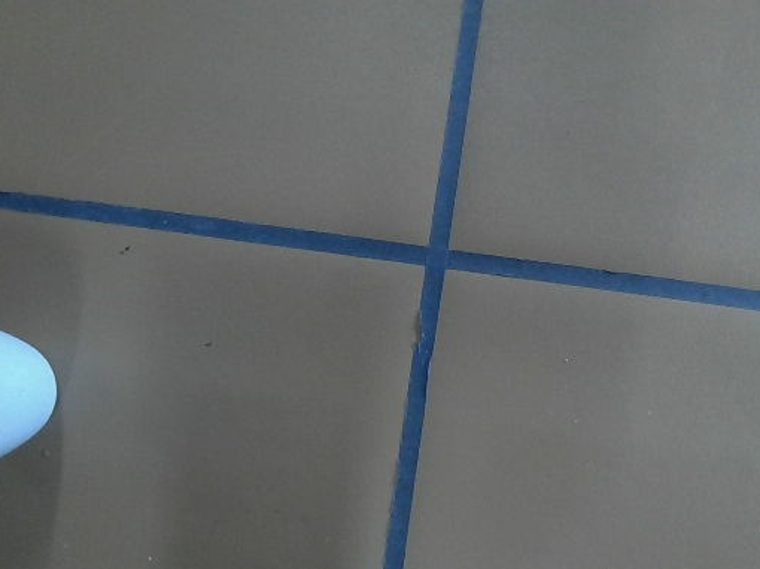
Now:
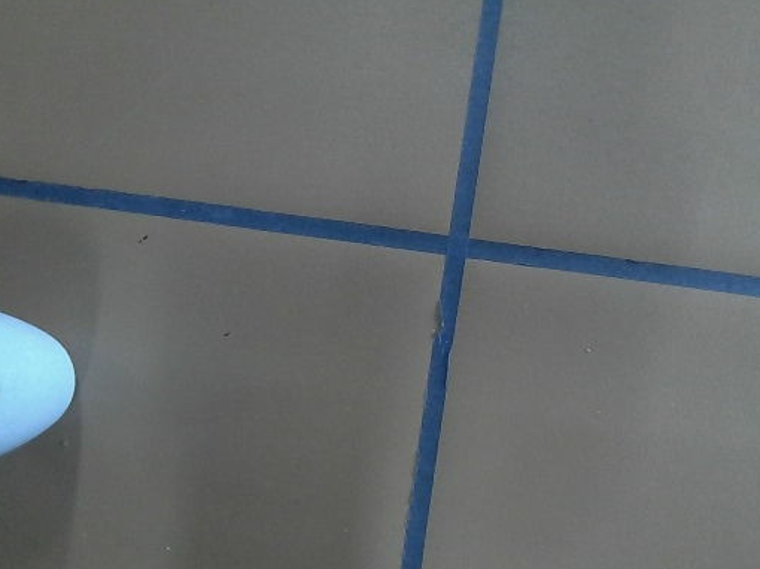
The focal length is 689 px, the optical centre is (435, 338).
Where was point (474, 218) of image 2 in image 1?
[453, 229]
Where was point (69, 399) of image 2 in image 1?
[50, 411]
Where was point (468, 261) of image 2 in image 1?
[447, 272]
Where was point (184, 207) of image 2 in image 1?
[165, 219]
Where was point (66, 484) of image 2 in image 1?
[47, 495]
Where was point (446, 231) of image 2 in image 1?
[425, 243]
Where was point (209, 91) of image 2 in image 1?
[191, 104]
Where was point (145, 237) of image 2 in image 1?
[126, 249]
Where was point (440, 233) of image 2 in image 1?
[419, 244]
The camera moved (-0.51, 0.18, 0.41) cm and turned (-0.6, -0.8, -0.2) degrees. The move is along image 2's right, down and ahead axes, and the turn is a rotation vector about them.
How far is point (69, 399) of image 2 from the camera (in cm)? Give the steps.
Match in image 1: (50, 411)
Lens distortion: small
With the camera's turn undone = (50, 411) rotated by (0.6, 0.8, 0.2) degrees = (63, 402)
Disparity in x = 63 - 69 = -6 px, too small to triangulate
Depth by eye: about 34.6 cm
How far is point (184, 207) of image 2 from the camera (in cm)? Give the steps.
Match in image 1: (165, 219)
Lens distortion: small
With the camera's turn undone = (165, 219) rotated by (0.6, 0.8, 0.2) degrees = (176, 211)
Disparity in x = 176 - 184 = -8 px, too small to triangulate
Depth by eye: about 35.0 cm
